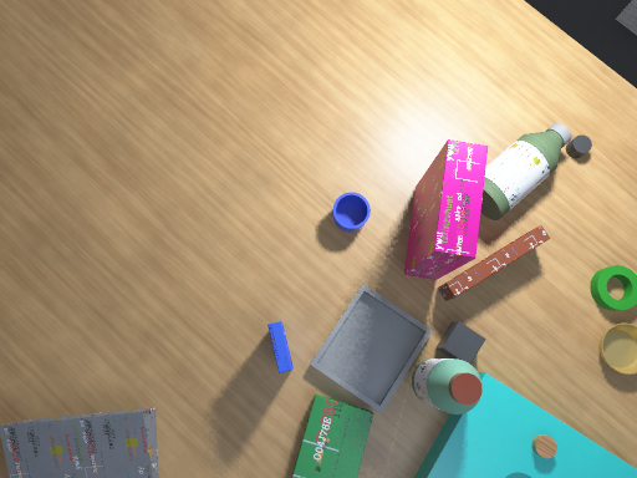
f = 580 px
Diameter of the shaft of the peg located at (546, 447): 0.9 inches
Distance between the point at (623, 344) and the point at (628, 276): 3.2 inches
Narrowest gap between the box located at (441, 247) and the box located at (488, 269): 0.3 inches
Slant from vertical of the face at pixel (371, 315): 90 degrees
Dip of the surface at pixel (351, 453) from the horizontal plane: 0 degrees
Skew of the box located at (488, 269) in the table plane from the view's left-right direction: 31 degrees
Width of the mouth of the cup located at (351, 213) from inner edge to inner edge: 1.5 inches
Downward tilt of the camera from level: 79 degrees
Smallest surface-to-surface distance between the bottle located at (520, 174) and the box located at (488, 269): 1.2 inches
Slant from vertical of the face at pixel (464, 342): 90 degrees
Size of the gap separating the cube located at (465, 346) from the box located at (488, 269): 1.1 inches
